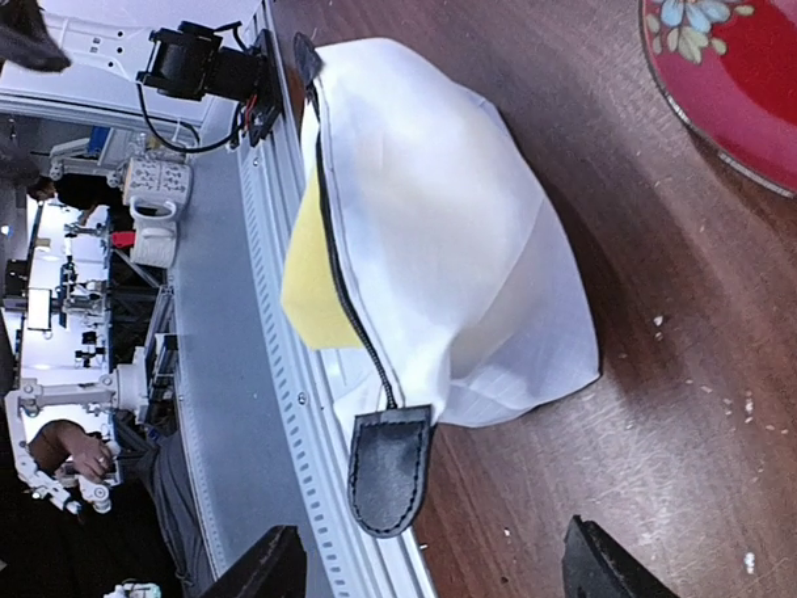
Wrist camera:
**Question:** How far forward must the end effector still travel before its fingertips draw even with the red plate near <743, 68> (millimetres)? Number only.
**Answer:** 85

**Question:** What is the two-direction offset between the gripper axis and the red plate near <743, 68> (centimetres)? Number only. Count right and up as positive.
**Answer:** (11.8, 12.3)

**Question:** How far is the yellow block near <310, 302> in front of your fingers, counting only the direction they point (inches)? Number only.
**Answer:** 2.8

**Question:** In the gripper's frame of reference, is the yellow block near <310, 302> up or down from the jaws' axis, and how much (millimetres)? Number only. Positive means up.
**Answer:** 31

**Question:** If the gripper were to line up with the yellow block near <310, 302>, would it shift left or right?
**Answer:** left

